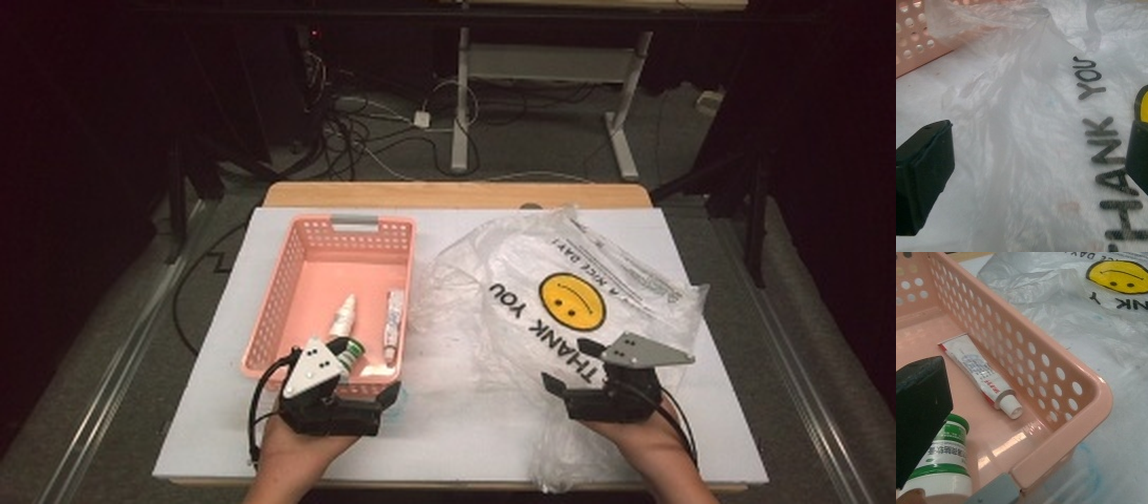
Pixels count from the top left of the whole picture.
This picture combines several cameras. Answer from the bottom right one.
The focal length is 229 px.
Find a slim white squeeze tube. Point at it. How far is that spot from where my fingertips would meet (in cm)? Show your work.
Where the fingertips would meet: at (1062, 368), depth ≈ 10.8 cm
Slim white squeeze tube: at (979, 375), depth ≈ 20.7 cm
Ahead = object depth − fingertip depth = 20.7 − 10.8 = 9.9 cm
Right of the fingertips ≈ -7.1 cm
Down from the fingertips ≈ 0.2 cm
Total distance = √(ahead² + right² + down²) = √(9.9² + (-7.1)² + 0.2²) = 12.2 cm
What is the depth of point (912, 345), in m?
0.251
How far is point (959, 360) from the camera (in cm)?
22.2
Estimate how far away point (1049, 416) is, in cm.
18.1
